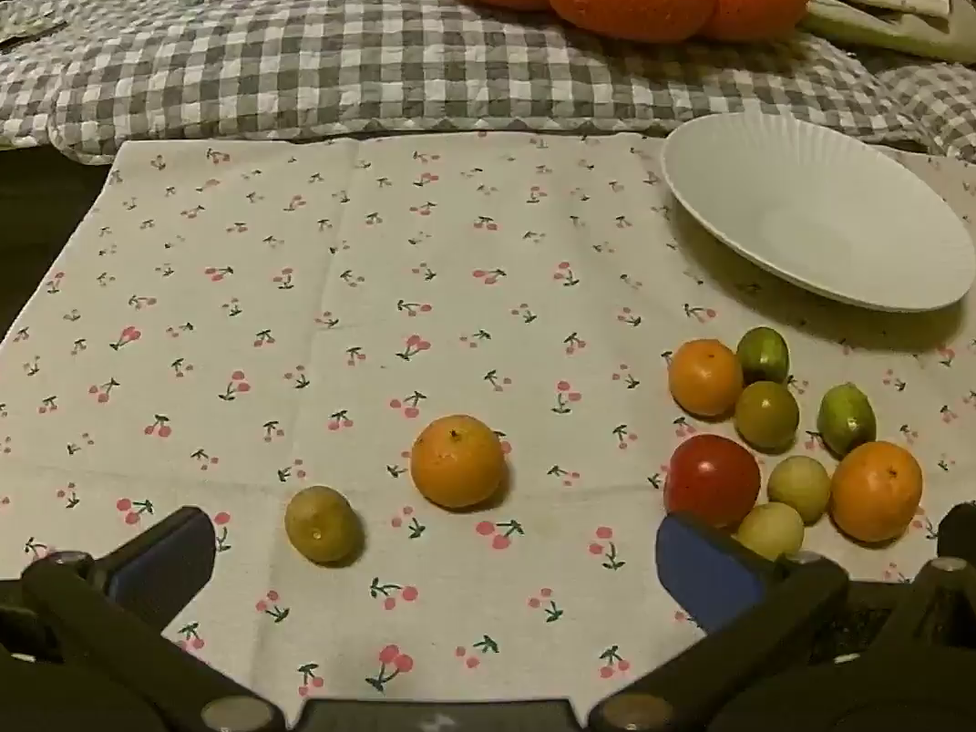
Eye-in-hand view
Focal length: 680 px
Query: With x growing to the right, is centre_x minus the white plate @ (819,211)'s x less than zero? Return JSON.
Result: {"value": "yes"}
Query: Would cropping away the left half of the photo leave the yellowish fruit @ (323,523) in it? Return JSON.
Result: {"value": "no"}
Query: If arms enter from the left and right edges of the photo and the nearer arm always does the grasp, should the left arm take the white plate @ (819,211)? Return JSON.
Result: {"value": "no"}
